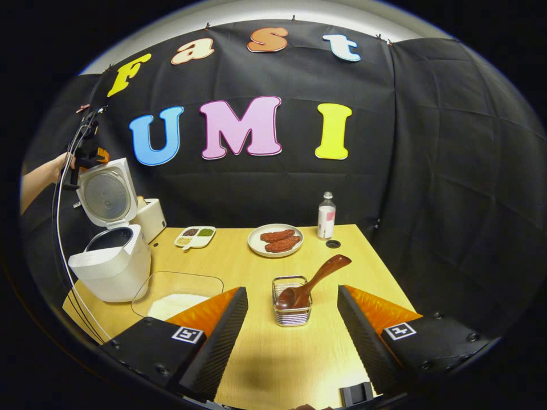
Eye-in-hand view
Please estimate how far point (357, 286) lies from point (407, 167). (in cm) Round it. Format: JSON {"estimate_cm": 71}
Estimate the distance from the camera to point (357, 286). (in cm) Round it. Format: JSON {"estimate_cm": 40}
how far away is point (254, 85) from point (163, 228)
(in cm) Round it. Format: JSON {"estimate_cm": 84}
Give the depth of point (281, 99) relative to the camera. (in cm) Round it. Format: JSON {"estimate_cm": 67}
How far is point (254, 85) from me, looking through this camera? (in cm) Round it. Format: JSON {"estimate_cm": 63}
